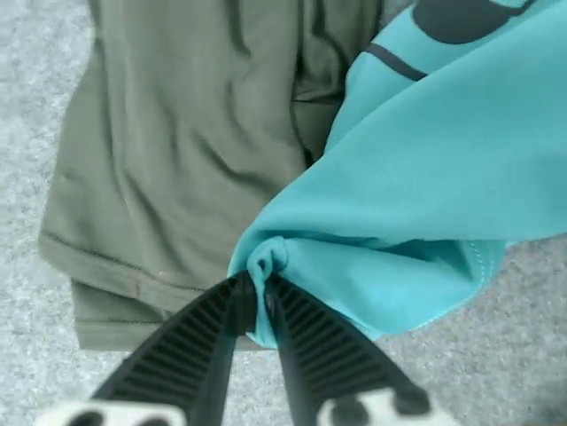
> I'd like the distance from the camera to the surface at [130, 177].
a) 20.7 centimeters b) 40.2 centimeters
a
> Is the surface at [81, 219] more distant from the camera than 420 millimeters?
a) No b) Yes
a
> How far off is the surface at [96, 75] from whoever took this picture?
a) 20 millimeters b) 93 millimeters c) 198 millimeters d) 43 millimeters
c
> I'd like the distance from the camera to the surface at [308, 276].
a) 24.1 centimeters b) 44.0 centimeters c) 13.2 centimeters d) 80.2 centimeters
c
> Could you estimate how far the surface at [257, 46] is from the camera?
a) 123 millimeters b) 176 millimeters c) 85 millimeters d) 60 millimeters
b
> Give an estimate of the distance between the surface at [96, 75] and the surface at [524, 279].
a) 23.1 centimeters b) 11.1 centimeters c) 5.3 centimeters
a
